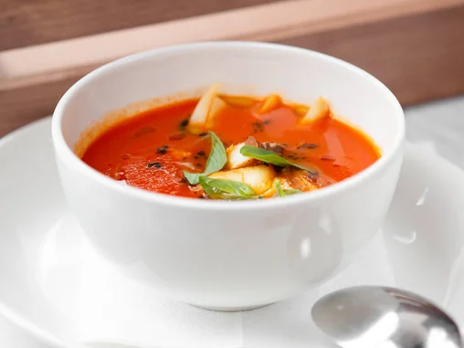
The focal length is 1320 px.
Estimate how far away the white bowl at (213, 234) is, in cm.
48.6
